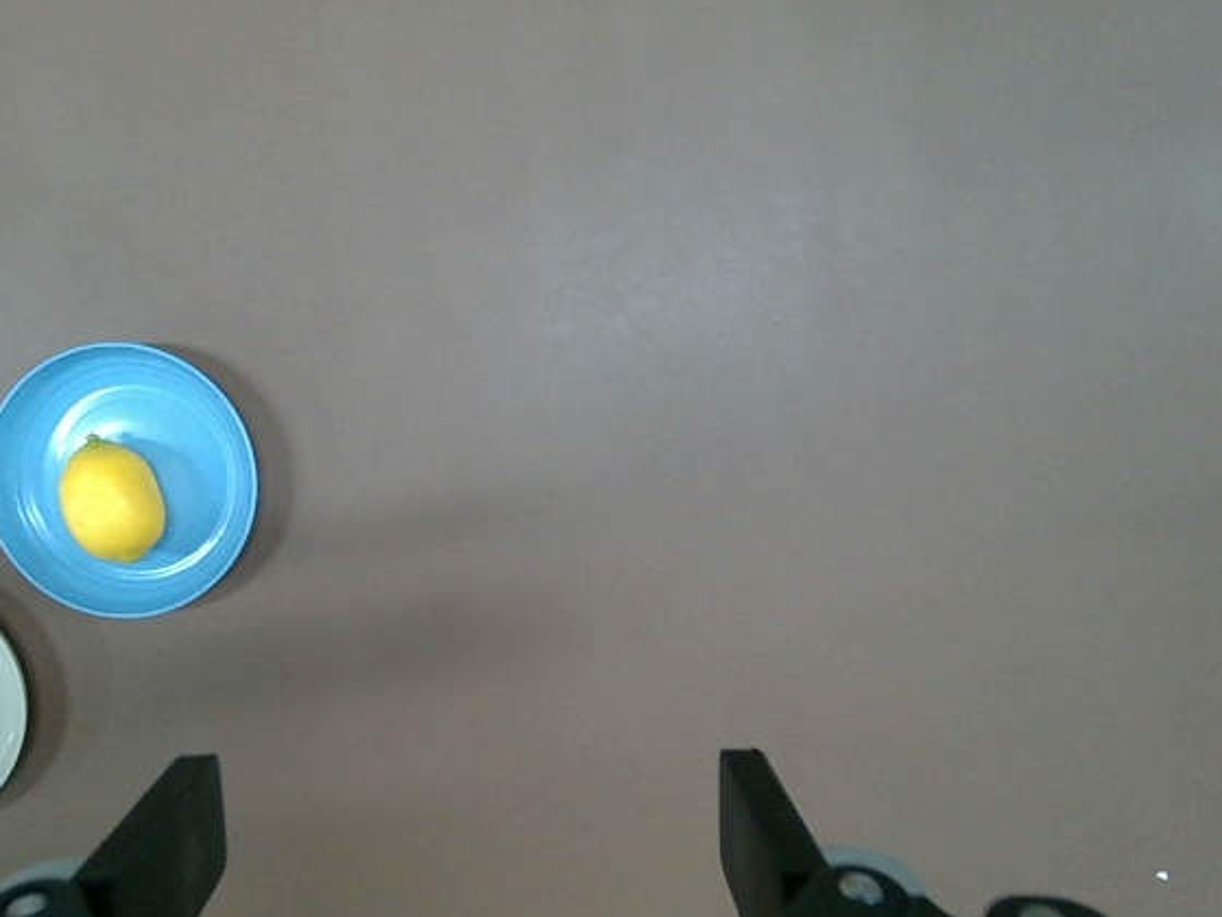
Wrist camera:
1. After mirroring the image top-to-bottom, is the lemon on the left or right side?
left
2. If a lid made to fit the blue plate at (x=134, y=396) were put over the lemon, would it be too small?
no
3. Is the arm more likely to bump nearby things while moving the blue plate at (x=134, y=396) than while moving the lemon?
yes
